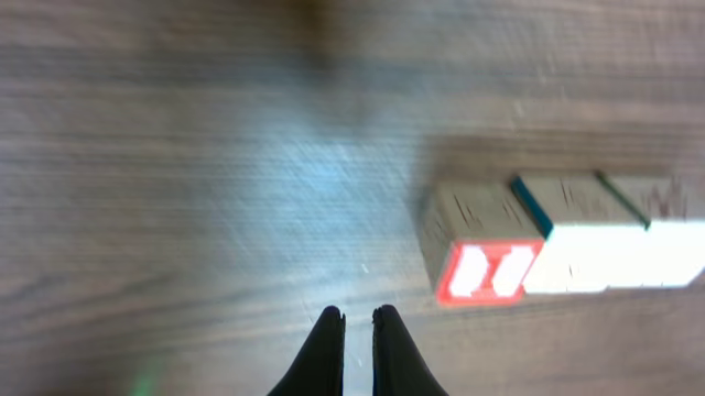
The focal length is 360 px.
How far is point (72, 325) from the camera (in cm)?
16.7
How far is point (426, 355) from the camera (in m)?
0.21
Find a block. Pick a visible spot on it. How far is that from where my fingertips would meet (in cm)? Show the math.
Where the fingertips would meet: pixel (350, 325), depth ≈ 9.5 cm
Block: pixel (593, 230), depth ≈ 10.5 cm
Forward = object depth − fingertip depth = 10.5 − 9.5 = 1.0 cm
Right of the fingertips ≈ 7.2 cm
Down from the fingertips ≈ -2.4 cm
Straight-line distance = √(forward² + right² + down²) = √(1.0² + 7.2² + (-2.4)²) = 7.7 cm
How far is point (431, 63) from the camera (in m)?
0.10
